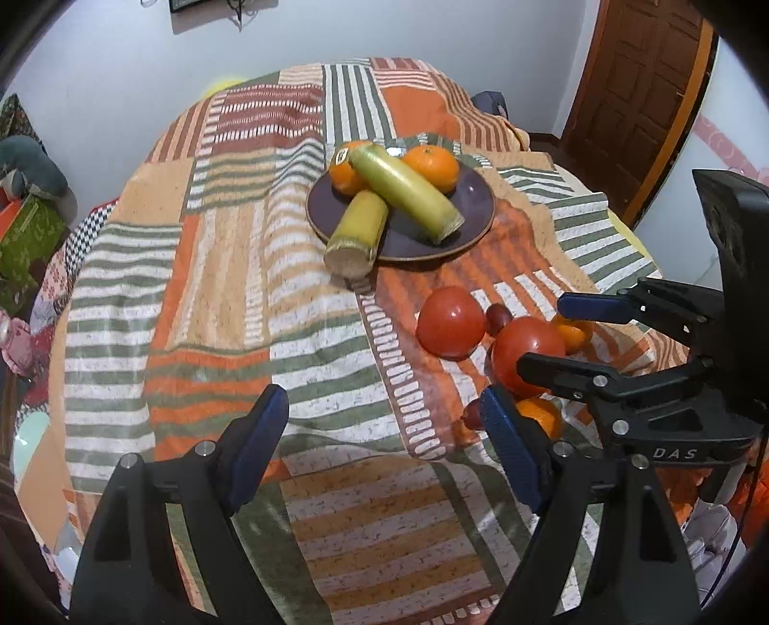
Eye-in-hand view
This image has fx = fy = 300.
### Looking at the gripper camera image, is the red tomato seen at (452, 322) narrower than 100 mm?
Yes.

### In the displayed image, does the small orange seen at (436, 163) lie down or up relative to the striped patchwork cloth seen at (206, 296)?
up

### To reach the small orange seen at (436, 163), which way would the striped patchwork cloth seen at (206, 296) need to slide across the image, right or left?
right

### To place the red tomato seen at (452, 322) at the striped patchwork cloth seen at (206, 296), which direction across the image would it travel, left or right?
left

